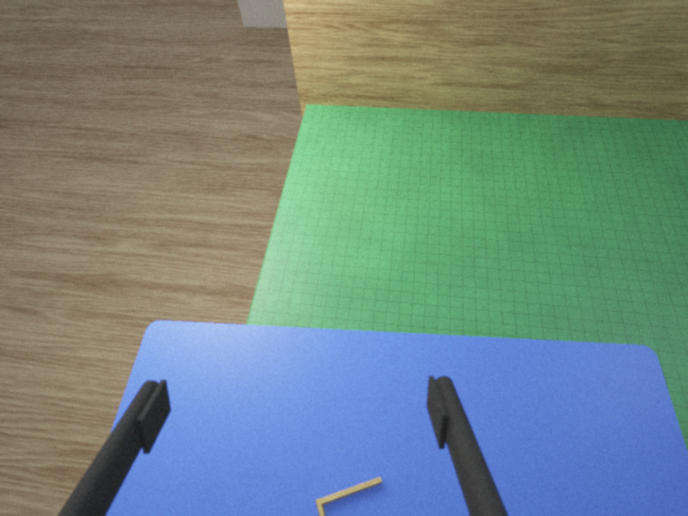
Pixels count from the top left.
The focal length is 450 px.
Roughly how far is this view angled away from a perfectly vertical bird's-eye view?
~33 degrees
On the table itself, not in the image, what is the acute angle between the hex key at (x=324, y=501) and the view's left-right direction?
~18 degrees
